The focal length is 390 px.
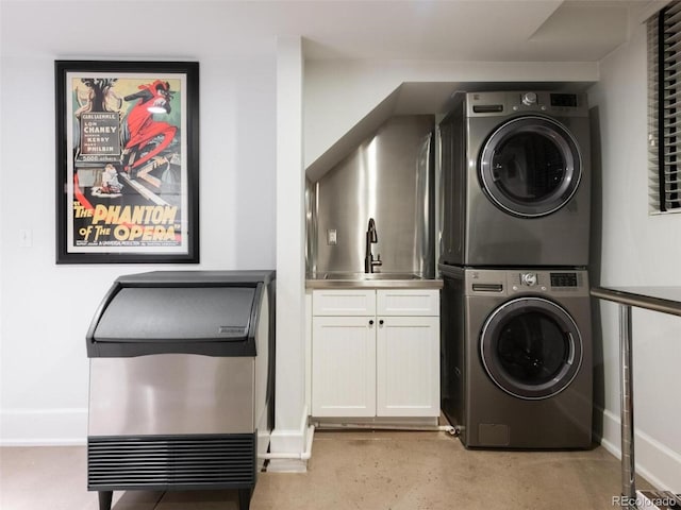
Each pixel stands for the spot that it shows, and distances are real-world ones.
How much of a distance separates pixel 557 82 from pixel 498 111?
50cm

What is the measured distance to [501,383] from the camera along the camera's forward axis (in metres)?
2.21

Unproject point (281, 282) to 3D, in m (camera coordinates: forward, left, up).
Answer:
(2.11, 0.32, -0.15)

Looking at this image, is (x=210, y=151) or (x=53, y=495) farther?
(x=210, y=151)

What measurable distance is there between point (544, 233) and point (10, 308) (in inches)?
128

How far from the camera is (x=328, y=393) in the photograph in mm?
2416

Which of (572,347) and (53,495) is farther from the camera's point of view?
(572,347)

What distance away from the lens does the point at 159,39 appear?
2182 mm

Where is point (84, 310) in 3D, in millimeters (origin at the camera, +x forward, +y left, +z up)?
(2455, 1597, -349)

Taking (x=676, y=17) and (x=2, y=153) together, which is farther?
(x=2, y=153)

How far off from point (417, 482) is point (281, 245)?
137 cm

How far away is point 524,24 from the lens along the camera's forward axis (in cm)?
198

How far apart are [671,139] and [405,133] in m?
1.59

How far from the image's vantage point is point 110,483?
162 centimetres

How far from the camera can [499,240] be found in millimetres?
2254

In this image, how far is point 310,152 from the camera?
2.34 metres

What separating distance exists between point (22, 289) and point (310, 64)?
2237 mm

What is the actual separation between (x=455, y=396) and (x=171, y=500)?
64.1 inches

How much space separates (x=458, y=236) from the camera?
2410mm

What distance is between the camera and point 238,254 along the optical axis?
8.14ft

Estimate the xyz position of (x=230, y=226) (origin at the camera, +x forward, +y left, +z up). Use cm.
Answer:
(247, 69, 18)
